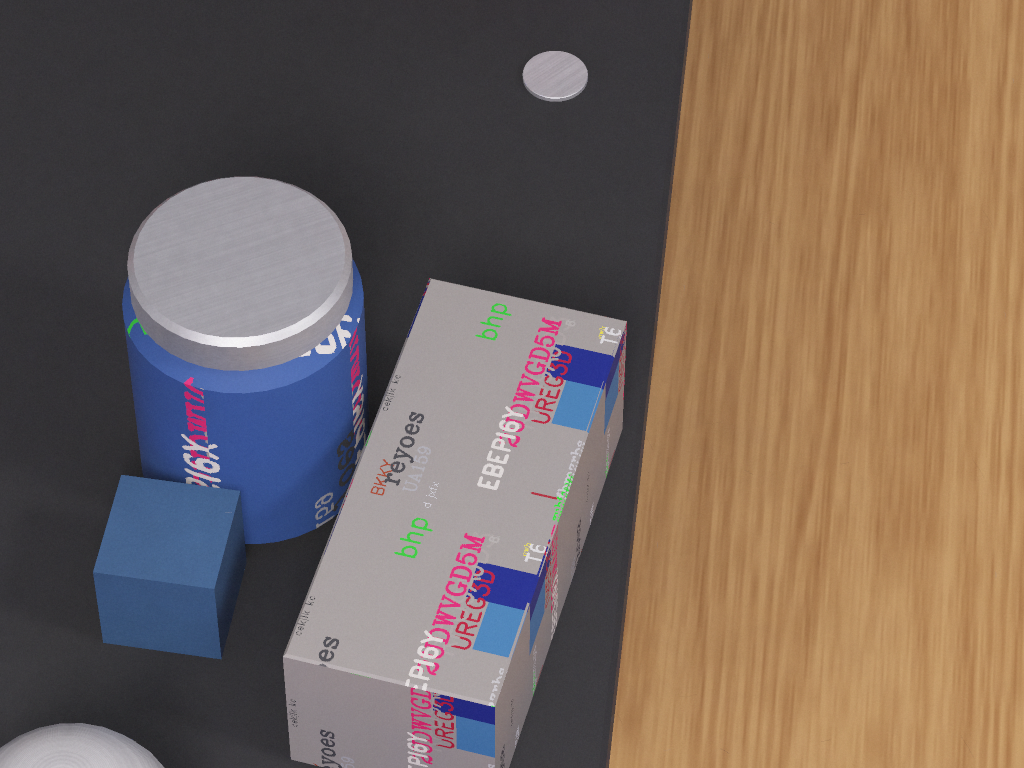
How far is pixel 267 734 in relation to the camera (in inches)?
44.93

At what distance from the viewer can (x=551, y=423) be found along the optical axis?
3.755 feet

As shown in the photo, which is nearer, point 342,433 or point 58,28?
point 342,433

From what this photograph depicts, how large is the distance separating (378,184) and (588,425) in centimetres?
17.1

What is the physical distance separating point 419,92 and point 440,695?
292mm

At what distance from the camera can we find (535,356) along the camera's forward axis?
45.70 inches

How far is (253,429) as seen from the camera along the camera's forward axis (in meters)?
1.133

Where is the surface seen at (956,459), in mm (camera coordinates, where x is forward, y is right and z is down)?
(2109, 248, 42)

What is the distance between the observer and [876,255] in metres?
2.202

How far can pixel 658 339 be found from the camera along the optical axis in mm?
2163

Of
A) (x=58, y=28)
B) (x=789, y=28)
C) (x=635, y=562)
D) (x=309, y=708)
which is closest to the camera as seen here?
(x=309, y=708)

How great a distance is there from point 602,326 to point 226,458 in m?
0.124

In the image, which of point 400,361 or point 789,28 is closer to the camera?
point 400,361

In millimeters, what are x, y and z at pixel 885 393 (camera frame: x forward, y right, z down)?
(2138, 211, 5)

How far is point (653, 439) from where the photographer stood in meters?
2.118

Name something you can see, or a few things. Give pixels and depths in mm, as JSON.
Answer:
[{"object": "coin", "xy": [555, 76], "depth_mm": 1308}, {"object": "jar", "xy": [249, 350], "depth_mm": 1108}]

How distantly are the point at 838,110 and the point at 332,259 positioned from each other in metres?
1.183

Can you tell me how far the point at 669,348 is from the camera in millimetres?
2159
